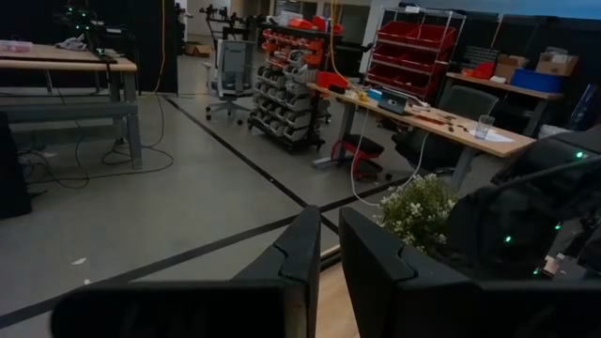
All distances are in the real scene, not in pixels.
<question>Distance of pixel (97, 48) relative to pixel (266, 66)?</question>
<answer>1.76 m.</answer>
<question>what is distance of pixel (312, 230) to the camera</question>
<answer>0.08 m.</answer>
<question>Can you measure pixel (354, 86) to pixel (356, 25)?</question>
<answer>2.97 m.</answer>
<question>Find which of pixel (97, 48) and pixel (266, 66) lies farther from the camera.</question>
<answer>Pixel (266, 66).</answer>
